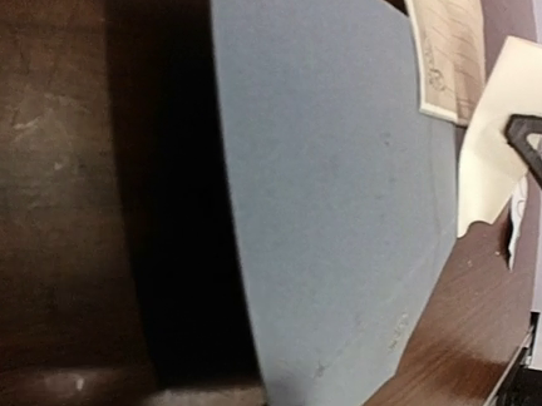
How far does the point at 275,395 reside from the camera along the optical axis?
11.8 cm

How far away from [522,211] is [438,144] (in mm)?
296

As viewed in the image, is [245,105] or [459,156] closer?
[245,105]

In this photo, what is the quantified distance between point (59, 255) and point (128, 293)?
20 millimetres

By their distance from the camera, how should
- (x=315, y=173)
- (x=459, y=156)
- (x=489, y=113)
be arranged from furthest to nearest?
(x=459, y=156), (x=489, y=113), (x=315, y=173)

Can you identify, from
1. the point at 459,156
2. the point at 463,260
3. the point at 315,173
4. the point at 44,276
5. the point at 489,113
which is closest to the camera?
the point at 44,276

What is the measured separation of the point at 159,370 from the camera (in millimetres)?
99

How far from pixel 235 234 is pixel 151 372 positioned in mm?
44

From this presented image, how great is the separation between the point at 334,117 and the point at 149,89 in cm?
6.6

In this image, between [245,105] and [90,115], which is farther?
[245,105]

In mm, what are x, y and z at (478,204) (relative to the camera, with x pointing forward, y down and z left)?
(253, 1, -135)

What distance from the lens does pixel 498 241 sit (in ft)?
1.213

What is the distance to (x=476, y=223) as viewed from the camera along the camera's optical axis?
0.297 metres

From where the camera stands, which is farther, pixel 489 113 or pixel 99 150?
pixel 489 113

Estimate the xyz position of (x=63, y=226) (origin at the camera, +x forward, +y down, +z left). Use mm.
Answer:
(81, 5, 44)

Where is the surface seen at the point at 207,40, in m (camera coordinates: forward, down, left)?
(0.107, -0.043, 0.017)

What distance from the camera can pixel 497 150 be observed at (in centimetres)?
23.8

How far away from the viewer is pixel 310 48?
0.127m

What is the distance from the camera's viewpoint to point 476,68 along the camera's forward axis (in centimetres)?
28.3

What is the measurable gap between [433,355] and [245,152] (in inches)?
8.11

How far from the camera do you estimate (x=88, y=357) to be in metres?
0.085

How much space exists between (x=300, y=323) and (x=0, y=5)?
116 millimetres

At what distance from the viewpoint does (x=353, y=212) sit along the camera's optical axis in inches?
5.90
